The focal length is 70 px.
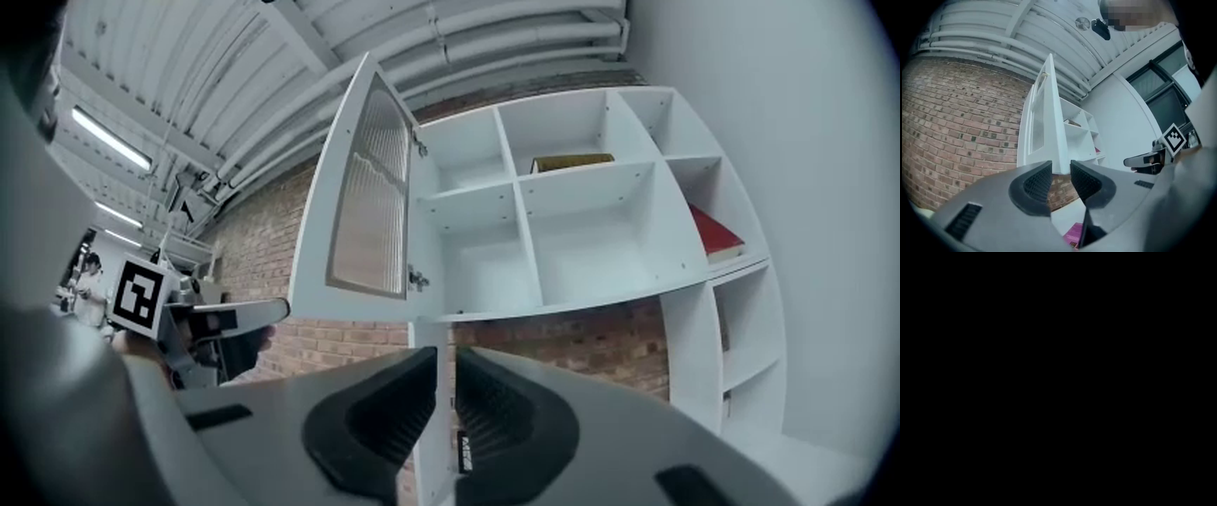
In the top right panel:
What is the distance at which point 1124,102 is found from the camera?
1.019m

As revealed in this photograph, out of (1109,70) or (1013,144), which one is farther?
(1109,70)

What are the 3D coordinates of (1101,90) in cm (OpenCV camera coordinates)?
(88.7, -76.1, 142.9)

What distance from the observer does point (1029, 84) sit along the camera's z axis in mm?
1024

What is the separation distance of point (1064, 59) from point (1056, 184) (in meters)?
1.940

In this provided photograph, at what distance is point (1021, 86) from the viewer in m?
0.905

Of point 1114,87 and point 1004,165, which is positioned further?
point 1114,87

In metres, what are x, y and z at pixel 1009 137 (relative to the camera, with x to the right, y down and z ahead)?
(-0.449, 0.103, 0.576)

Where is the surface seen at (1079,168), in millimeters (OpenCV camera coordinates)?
(23, 55, 84)

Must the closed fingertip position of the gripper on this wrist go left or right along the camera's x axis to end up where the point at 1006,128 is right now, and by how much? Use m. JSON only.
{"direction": "left", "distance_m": 0.500}

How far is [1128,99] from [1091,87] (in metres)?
0.860

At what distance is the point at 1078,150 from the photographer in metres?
0.896

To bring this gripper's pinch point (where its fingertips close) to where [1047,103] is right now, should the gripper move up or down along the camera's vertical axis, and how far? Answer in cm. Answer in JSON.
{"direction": "up", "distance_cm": 10.9}

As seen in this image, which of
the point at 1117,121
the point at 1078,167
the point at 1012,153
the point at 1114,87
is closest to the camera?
the point at 1078,167

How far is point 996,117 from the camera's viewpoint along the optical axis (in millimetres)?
555

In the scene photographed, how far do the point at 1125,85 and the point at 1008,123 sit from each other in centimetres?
187.6

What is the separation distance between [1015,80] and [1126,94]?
1810mm

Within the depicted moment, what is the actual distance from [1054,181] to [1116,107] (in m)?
1.435

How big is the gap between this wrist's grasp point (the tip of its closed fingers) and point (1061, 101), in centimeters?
76.6

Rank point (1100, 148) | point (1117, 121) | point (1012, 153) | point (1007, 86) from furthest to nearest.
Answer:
point (1117, 121)
point (1100, 148)
point (1007, 86)
point (1012, 153)

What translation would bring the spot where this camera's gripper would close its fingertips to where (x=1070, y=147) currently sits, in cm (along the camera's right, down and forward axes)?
(10.1, 21.4, 76.7)

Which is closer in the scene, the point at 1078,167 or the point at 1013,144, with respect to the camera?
the point at 1078,167

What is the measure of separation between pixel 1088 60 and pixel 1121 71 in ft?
2.381

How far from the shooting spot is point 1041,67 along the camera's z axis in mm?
930

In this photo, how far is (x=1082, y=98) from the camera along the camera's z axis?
163.0cm

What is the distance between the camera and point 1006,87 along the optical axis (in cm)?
74.1

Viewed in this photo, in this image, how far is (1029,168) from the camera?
7.8cm
